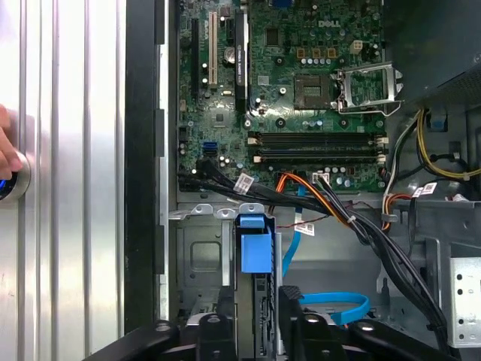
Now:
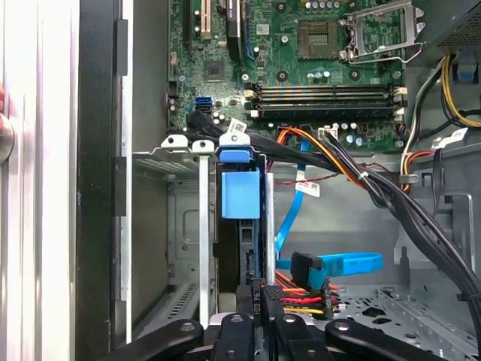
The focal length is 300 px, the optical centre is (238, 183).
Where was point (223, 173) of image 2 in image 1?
[242, 235]
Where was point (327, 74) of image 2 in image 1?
[319, 122]
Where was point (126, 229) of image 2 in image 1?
[164, 284]
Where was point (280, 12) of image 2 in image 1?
[279, 65]
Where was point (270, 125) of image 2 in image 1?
[271, 168]
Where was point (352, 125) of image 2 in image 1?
[342, 169]
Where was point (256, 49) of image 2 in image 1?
[258, 99]
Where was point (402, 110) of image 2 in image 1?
[384, 157]
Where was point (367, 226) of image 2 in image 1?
[354, 255]
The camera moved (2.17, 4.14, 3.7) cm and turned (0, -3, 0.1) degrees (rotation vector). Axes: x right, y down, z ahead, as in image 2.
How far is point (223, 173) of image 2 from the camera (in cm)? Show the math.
In image 1: (242, 235)
Lens distortion: small
Corrected for the turn = (242, 235) rotated by (0, 3, -0.1) degrees = (258, 235)
Parallax in y = 235 − 173 = 62 px
Pixels from centre = 235 − 183 = 52 px
Depth = (focal length × move down − pixels from centre × move ahead) ÷ parallax = (300 × 4.14 − 52 × 3.7) ÷ 62 = (1242 − 192.4) ÷ 62 = 1049.6 ÷ 62 = 16.9 cm
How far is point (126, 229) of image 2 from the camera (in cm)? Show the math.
In image 1: (164, 284)
Lens distortion: small
Corrected for the turn = (164, 284) rotated by (0, 3, -0.1) degrees = (181, 283)
Parallax in x = 181 − 126 = 55 px
Pixels from centre = 181 − 238 = -57 px
Depth = (focal length × move right − pixels from centre × move ahead) ÷ parallax = (300 × 2.17 − (-57) × 3.7) ÷ 55 = (651 − (-210.9)) ÷ 55 = 861.9 ÷ 55 = 15.7 cm
